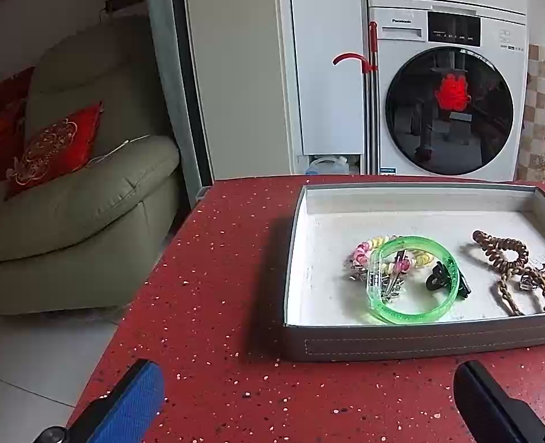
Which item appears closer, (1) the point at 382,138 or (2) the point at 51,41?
(1) the point at 382,138

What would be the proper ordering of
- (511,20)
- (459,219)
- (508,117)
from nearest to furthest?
(459,219)
(511,20)
(508,117)

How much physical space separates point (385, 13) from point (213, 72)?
0.603 metres

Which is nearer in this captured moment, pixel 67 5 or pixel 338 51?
pixel 338 51

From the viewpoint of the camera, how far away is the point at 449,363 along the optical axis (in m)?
0.202

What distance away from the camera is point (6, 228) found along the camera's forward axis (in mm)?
873

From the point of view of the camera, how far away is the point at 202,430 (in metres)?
0.189

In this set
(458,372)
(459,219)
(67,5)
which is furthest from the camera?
(67,5)

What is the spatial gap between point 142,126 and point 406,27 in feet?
3.252

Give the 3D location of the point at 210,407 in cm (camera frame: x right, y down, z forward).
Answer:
(-4.3, 11.9, 20.4)

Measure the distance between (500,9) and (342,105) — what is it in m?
0.708

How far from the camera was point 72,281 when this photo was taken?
0.914 m

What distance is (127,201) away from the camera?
812mm

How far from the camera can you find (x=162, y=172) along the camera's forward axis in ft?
3.196

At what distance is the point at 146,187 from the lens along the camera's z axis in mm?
869

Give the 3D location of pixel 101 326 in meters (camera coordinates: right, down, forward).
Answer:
(-0.589, 0.339, 1.059)

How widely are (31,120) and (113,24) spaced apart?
0.568 metres

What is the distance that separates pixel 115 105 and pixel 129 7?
802mm

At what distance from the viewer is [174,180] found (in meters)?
1.138

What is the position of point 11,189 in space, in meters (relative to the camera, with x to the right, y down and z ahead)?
(-0.975, -0.151, 1.042)

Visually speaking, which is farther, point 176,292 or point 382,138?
point 382,138

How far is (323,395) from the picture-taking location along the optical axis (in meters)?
0.200

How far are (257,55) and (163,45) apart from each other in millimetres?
296
